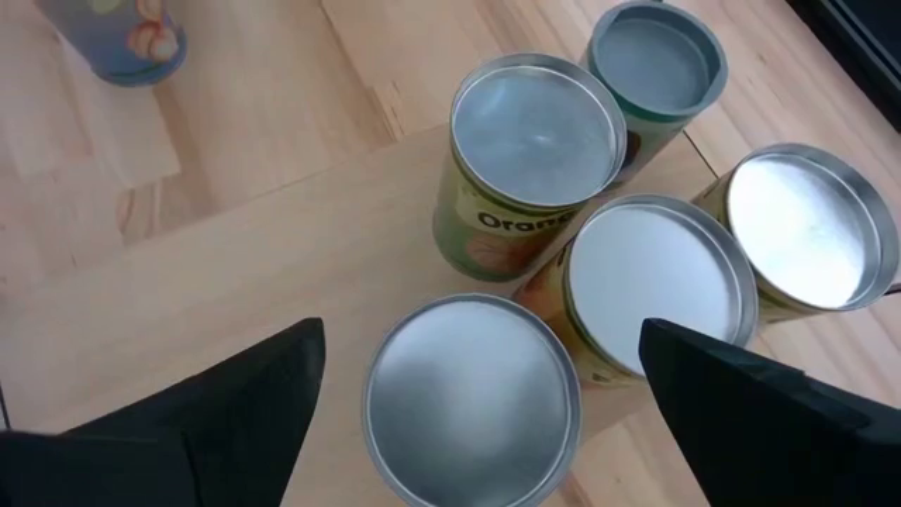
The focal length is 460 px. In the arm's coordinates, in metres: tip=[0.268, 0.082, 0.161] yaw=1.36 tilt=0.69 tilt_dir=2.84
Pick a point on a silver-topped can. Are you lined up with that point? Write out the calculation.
Silver-topped can: pixel (803, 211)
Where the gripper would land if it went straight down: (472, 353)
Gap right in the image ≈ 0.127 m
Gap up in the image ≈ 0.054 m
Image right, in the arm's axes = (cos(yaw), sin(yaw)) = (cos(1.36), sin(1.36)) = (0.209, 0.978)
Image up, in the arm's axes = (-sin(yaw), cos(yaw)) = (-0.978, 0.209)
Move = gap right × image right + gap up × image up = 0.127 × (0.209, 0.978) + 0.054 × (-0.978, 0.209) = (-0.026, 0.135) m
New position = tip + move = (0.268, 0.082) + (-0.026, 0.135) = (0.242, 0.217) m
Distance to move = √((-0.026)² + 0.135²) = 0.137 m
Lined up (within 0.02 m)? 0.137 ≥ 0.02, so no
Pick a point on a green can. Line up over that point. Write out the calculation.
Green can: pixel (537, 155)
Where the gripper would land if it went straight down: (472, 353)
Gap right in the image ≈ 0.025 m
Gap up in the image ≈ 0.073 m
Image right, in the arm's axes = (cos(yaw), sin(yaw)) = (cos(1.36), sin(1.36)) = (0.209, 0.978)
Image up, in the arm's axes = (-sin(yaw), cos(yaw)) = (-0.978, 0.209)
Move = gap right × image right + gap up × image up = 0.025 × (0.209, 0.978) + 0.073 × (-0.978, 0.209) = (-0.066, 0.040) m
New position = tip + move = (0.268, 0.082) + (-0.066, 0.040) = (0.202, 0.122) m
Distance to move = √((-0.066)² + 0.040²) = 0.077 m
Lined up before moving (within 0.02 m)? 0.077 ≥ 0.02, so no
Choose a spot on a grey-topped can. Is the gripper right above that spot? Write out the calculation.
Grey-topped can: pixel (655, 57)
Where the gripper would land if it went straight down: (472, 353)
Gap right in the image ≈ 0.091 m
Gap up in the image ≈ 0.141 m
Image right, in the arm's axes = (cos(yaw), sin(yaw)) = (cos(1.36), sin(1.36)) = (0.209, 0.978)
Image up, in the arm's axes = (-sin(yaw), cos(yaw)) = (-0.978, 0.209)
Move = gap right × image right + gap up × image up = 0.091 × (0.209, 0.978) + 0.141 × (-0.978, 0.209) = (-0.119, 0.118) m
New position = tip + move = (0.268, 0.082) + (-0.119, 0.118) = (0.149, 0.200) m
Distance to move = √((-0.119)² + 0.118²) = 0.168 m
Lined up (within 0.02 m)? 0.168 ≥ 0.02, so no
